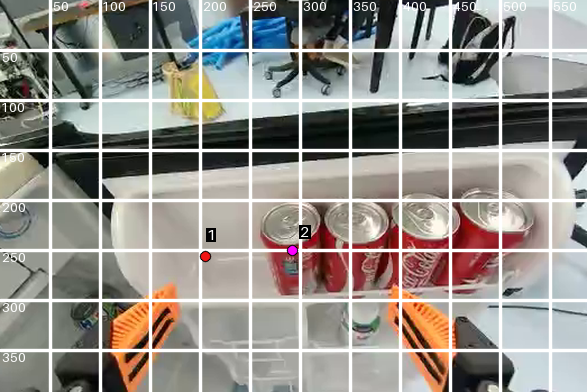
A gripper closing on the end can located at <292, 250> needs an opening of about 4.8 cm.
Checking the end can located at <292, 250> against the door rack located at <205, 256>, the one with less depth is the end can.
